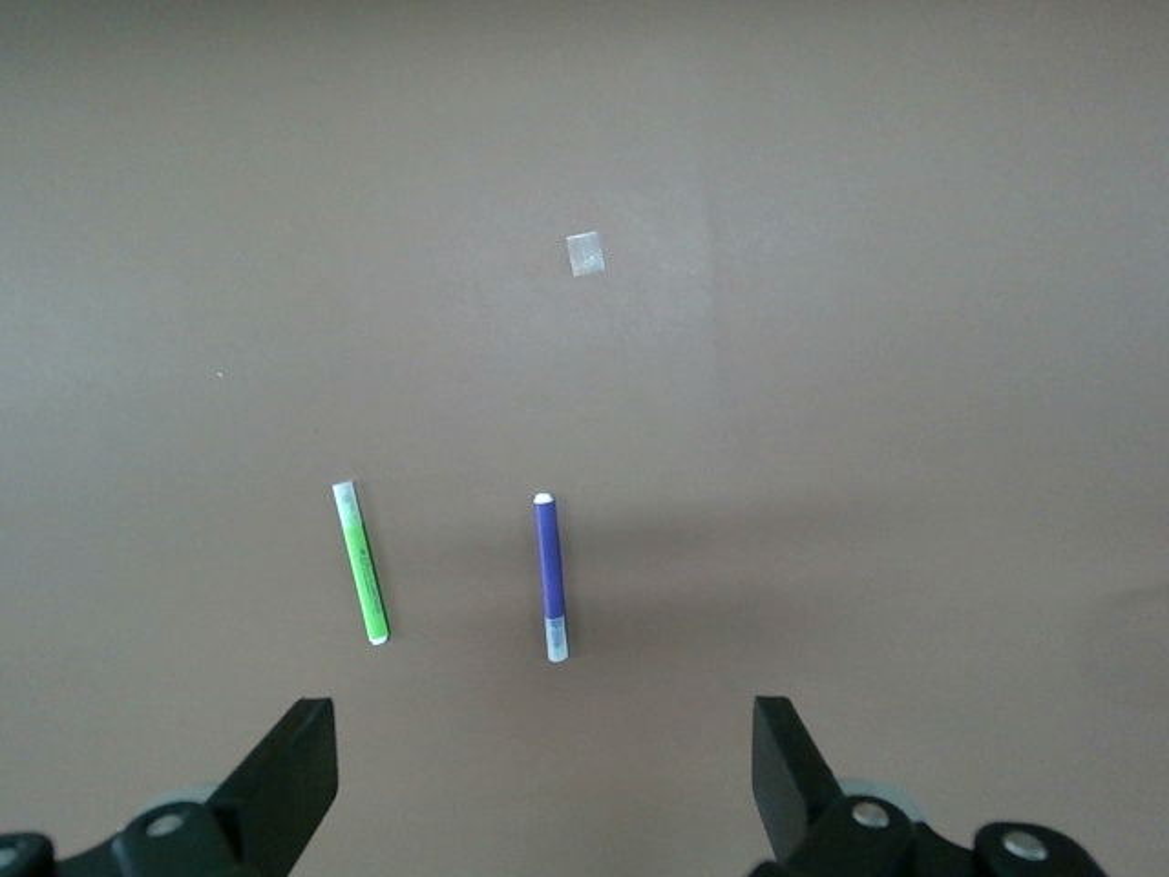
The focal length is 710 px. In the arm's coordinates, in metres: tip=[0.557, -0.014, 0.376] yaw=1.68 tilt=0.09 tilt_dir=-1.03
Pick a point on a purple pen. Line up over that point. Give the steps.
Purple pen: pixel (545, 507)
Spot straight below the gripper: (617, 465)
Gap right in the image ≈ -0.056 m
Gap up in the image ≈ -0.031 m
Image right, in the arm's axes = (cos(yaw), sin(yaw)) = (cos(1.68), sin(1.68)) = (-0.109, 0.994)
Image up, in the arm's axes = (-sin(yaw), cos(yaw)) = (-0.994, -0.109)
Move = gap right × image right + gap up × image up = -0.056 × (-0.109, 0.994) + (-0.031) × (-0.994, -0.109) = (0.037, -0.052) m
Target = tip + move = (0.557, -0.014) + (0.037, -0.052) = (0.594, -0.066) m
Distance to move = √(0.037² + (-0.052)²) = 0.064 m
Lined up before moving (within 0.02 m)? 0.064 ≥ 0.02, so no
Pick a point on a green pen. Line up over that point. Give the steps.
Green pen: pixel (342, 492)
Spot straight below the gripper: (617, 465)
Gap right in the image ≈ -0.215 m
Gap up in the image ≈ -0.020 m
Image right, in the arm's axes = (cos(yaw), sin(yaw)) = (cos(1.68), sin(1.68)) = (-0.109, 0.994)
Image up, in the arm's axes = (-sin(yaw), cos(yaw)) = (-0.994, -0.109)
Move = gap right × image right + gap up × image up = -0.215 × (-0.109, 0.994) + (-0.020) × (-0.994, -0.109) = (0.043, -0.212) m
Target = tip + move = (0.557, -0.014) + (0.043, -0.212) = (0.600, -0.226) m
Distance to move = √(0.043² + (-0.212)²) = 0.216 m
Lined up before moving (within 0.02 m)? 0.216 ≥ 0.02, so no
